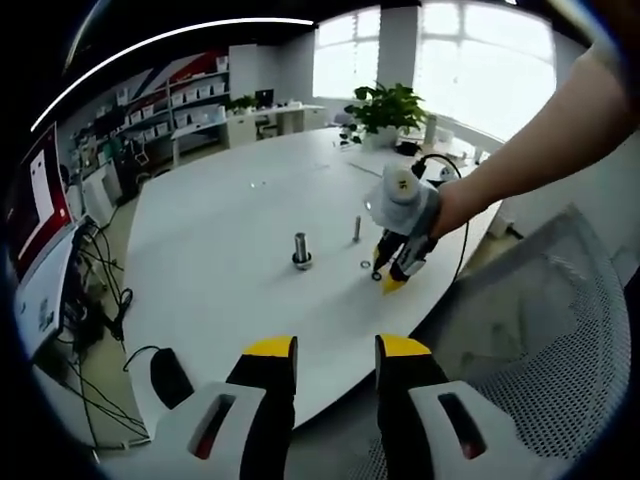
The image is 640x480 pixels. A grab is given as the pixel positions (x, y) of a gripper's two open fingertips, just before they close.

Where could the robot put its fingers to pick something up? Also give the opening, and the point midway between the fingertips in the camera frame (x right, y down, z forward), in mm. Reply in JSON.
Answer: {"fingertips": [[288, 251], [313, 247]], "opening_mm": 42, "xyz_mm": [-55, 11, 359]}

